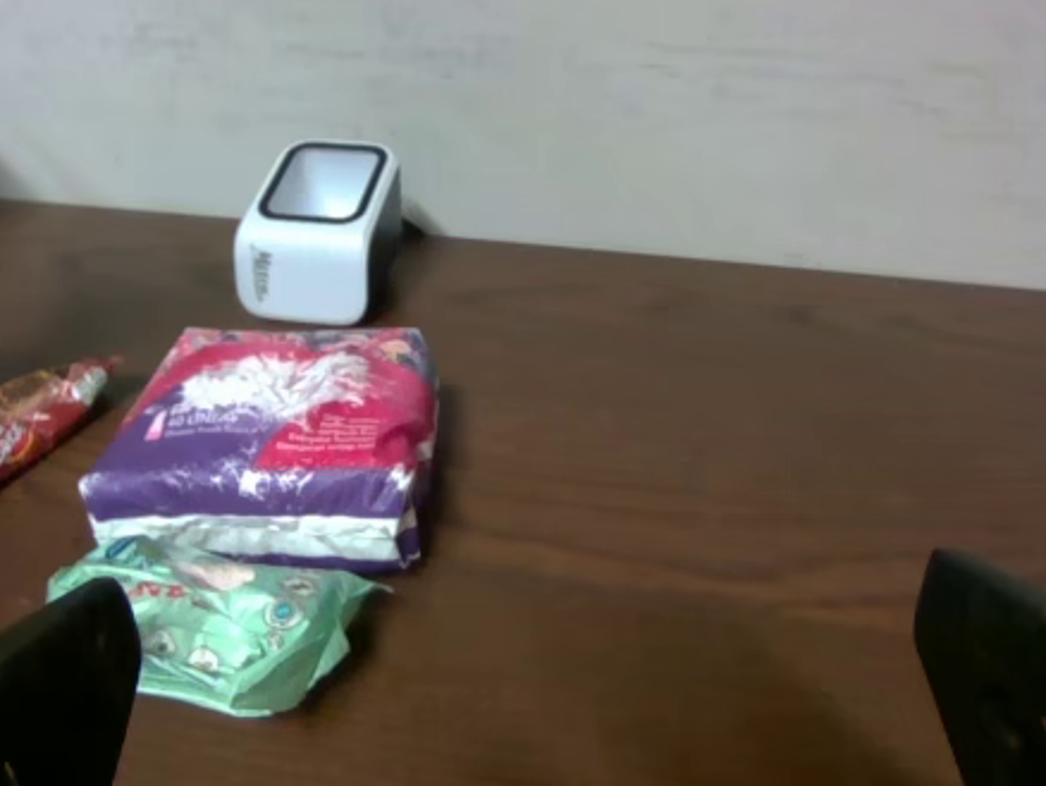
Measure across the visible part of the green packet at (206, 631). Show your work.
Physical size ≈ 4.8 cm
Opposite edges: (194, 703), (220, 557)
Size in pixels = √((220 - 194)² + (703 - 557)²) = 148 px
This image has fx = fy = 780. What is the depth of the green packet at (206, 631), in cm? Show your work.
Distance from the camera = focal length · physical size / size in pixels = 780 · 4.8 / 148 = 25.3 cm
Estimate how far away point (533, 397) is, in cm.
43.9
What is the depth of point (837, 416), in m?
0.428
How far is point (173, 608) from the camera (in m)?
0.260
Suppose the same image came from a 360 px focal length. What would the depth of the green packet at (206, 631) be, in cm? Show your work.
Distance from the camera = focal length · physical size / size in pixels = 360 · 4.8 / 148 = 11.7 cm
